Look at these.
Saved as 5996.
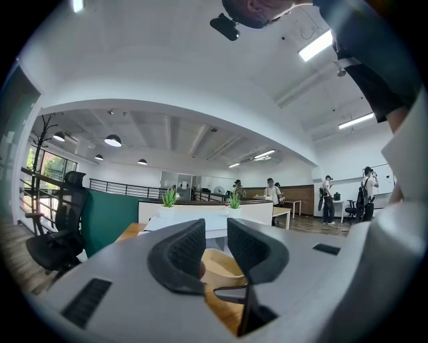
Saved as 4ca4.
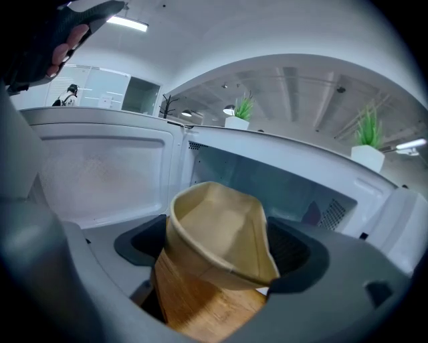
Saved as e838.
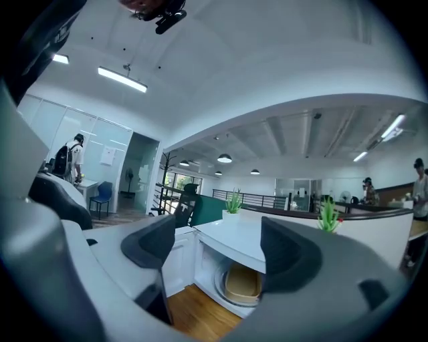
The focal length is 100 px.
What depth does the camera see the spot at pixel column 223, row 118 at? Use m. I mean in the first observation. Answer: 1.39 metres
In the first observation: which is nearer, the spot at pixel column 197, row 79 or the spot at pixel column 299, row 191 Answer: The spot at pixel column 197, row 79
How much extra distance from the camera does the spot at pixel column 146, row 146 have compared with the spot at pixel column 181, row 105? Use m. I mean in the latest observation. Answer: 0.56 metres
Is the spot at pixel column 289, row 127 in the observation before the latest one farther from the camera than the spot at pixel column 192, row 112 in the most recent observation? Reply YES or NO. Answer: YES
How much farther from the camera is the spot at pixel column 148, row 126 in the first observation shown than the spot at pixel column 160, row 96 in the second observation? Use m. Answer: 1.28 metres
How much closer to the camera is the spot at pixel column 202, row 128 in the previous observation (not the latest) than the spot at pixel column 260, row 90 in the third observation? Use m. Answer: 0.97 metres
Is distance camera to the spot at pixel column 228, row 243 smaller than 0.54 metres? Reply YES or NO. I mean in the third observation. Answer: YES
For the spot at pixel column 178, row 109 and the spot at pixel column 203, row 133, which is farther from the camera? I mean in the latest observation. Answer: The spot at pixel column 178, row 109
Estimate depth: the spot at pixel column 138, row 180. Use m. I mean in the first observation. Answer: 5.17 metres
